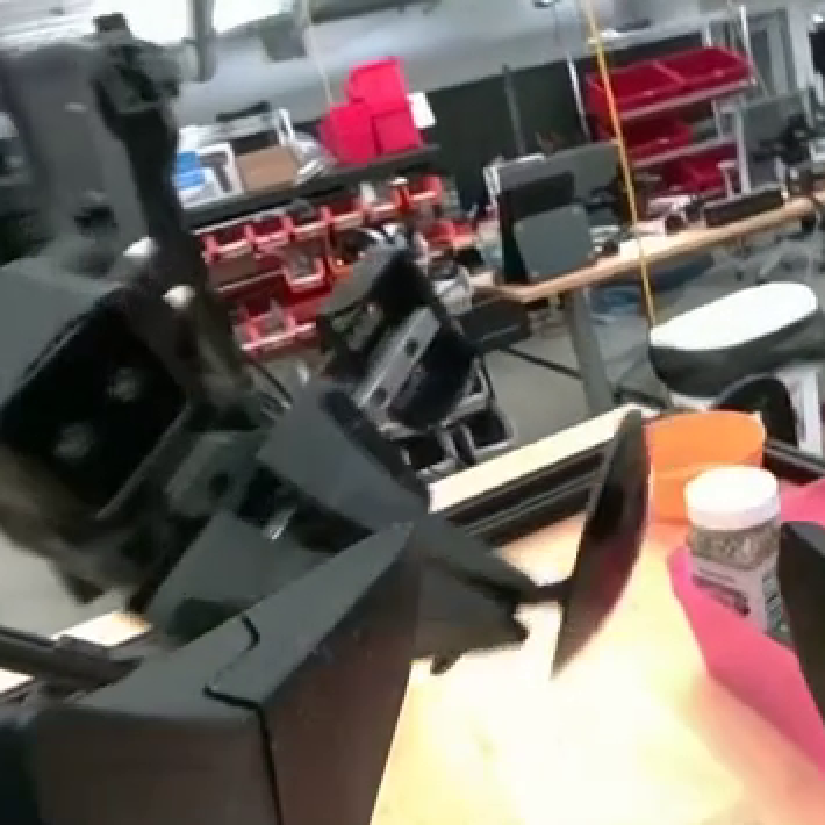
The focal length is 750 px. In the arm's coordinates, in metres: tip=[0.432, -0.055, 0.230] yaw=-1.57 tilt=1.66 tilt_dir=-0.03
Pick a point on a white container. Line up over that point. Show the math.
White container: at (735, 491)
Going straight down, the gripper lands: below the image
Offset right in the image ≈ 0.066 m
Offset up in the image ≈ 0.246 m
Image right, in the arm's axes = (cos(yaw), sin(yaw)) = (cos(-1.57), sin(-1.57)) = (0.001, -1.000)
Image up, in the arm's axes = (-sin(yaw), cos(yaw)) = (1.000, 0.001)
Move = offset right × image right + offset up × image up = 0.066 × (0.001, -1.000) + 0.246 × (1.000, 0.001) = (0.246, -0.066) m
New position = tip + move = (0.432, -0.055) + (0.246, -0.066) = (0.678, -0.121) m
Distance to move = √(0.246² + (-0.066)²) = 0.255 m
Lined up to begin with (within 0.02 m)? 0.255 ≥ 0.02, so no
